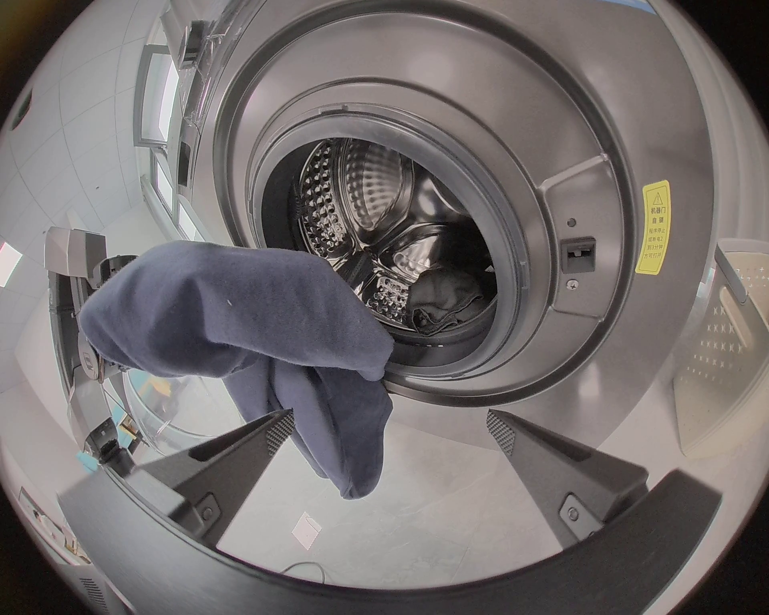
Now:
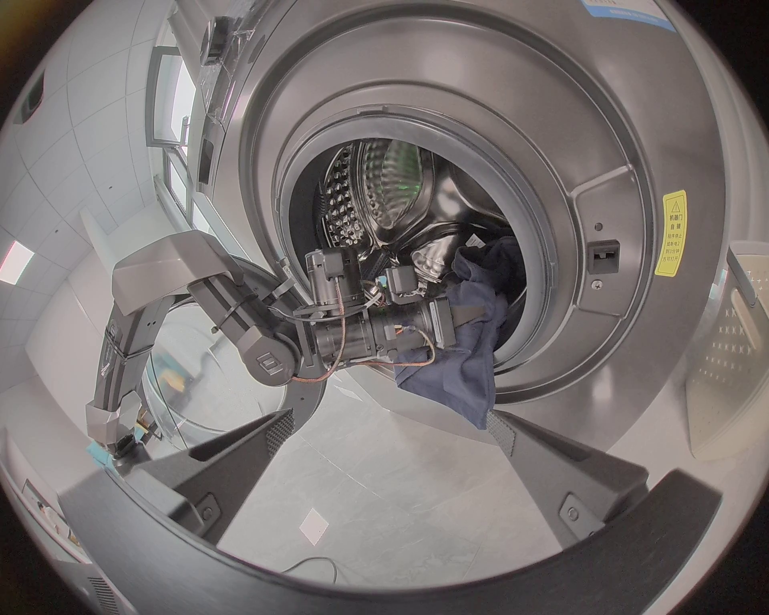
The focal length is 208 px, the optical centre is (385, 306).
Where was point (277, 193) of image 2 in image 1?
[250, 195]
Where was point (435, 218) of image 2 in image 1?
[416, 218]
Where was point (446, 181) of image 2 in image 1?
[426, 182]
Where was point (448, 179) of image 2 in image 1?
[428, 180]
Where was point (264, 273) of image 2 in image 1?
hidden
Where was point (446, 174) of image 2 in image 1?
[426, 175]
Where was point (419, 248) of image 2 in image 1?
[401, 249]
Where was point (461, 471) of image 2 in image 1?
[446, 473]
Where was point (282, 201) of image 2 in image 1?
[254, 203]
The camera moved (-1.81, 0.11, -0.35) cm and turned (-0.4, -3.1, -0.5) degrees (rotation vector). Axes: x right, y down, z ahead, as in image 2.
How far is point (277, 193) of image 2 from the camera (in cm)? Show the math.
Match in image 1: (250, 195)
Lens distortion: too large to triangulate
Depth by eye ≈ 20.7 cm
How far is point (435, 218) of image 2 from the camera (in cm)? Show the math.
Match in image 1: (416, 218)
Lens distortion: small
With the camera's turn undone = (416, 218) rotated by (0.4, 3.1, 0.5) degrees = (429, 216)
Parallax in x = 429 − 435 = -6 px, too small to triangulate
Depth by eye ≈ 43.0 cm
